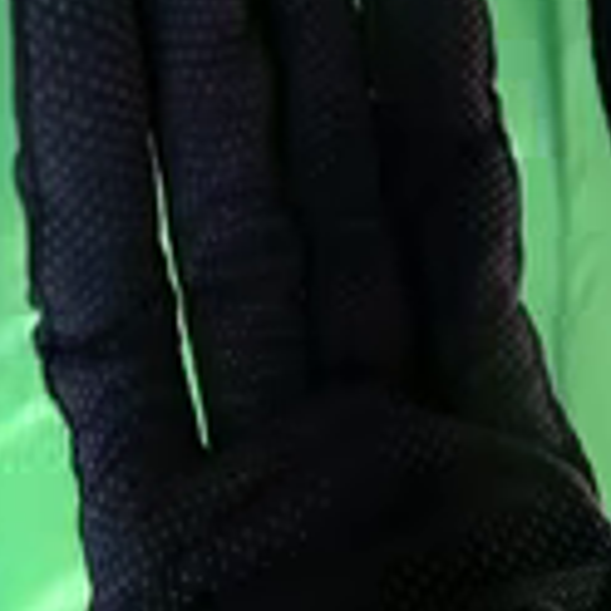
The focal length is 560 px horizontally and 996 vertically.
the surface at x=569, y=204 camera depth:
39.2 in.
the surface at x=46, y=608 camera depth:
32.2 in.
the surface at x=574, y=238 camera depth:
39.8 in.
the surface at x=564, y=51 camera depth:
36.7 in.
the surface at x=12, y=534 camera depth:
31.1 in.
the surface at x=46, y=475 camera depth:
31.4 in.
